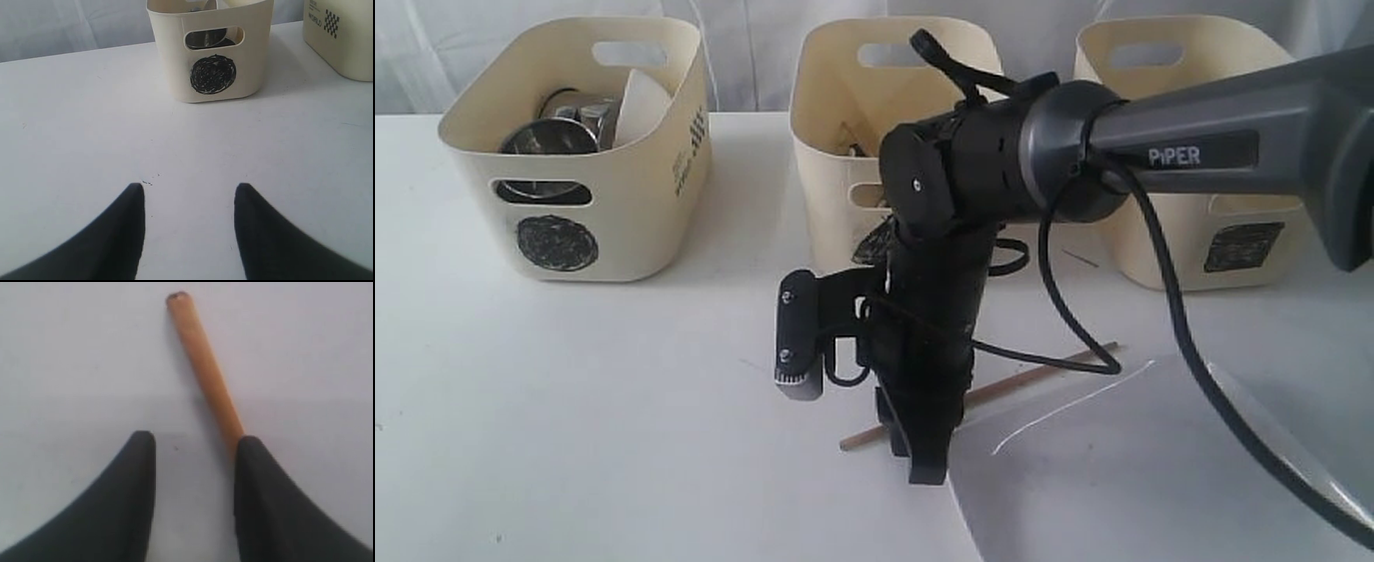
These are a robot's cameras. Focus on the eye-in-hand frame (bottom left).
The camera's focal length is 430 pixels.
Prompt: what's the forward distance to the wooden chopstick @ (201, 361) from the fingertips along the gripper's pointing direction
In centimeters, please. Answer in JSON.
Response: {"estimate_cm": 1.9}

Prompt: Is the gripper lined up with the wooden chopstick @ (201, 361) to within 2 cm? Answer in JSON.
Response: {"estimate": false}

